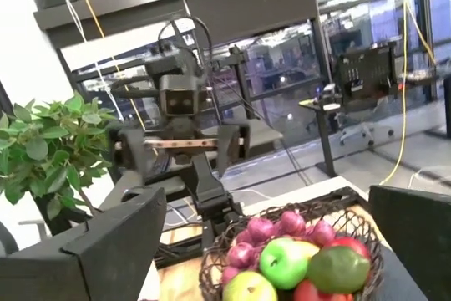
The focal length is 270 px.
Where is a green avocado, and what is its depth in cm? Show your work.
Location: (337, 267)
Opposite edges: (307, 270), (369, 270)
Size in the image = 369 - 307 = 62 px
Physical size ≈ 8.0 cm
Depth = focal length * physical size / size in the image = 270 * 8.0 / 62 = 34.8 cm
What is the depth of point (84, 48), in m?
3.20
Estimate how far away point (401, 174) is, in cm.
248.4
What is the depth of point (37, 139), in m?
0.39
